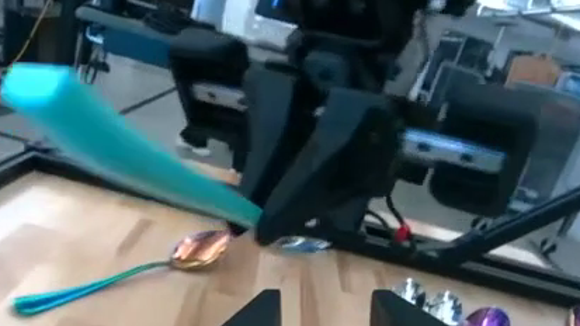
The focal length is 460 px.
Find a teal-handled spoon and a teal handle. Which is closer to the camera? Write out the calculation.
Teal-handled spoon: pixel (200, 250), depth ≈ 43.5 cm
Teal handle: pixel (31, 304), depth ≈ 31.9 cm
Compare the depths: 31.9 < 43.5
Closer to the camera: teal handle
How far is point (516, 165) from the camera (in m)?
0.192
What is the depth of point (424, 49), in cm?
24.5
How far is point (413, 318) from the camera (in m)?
0.088
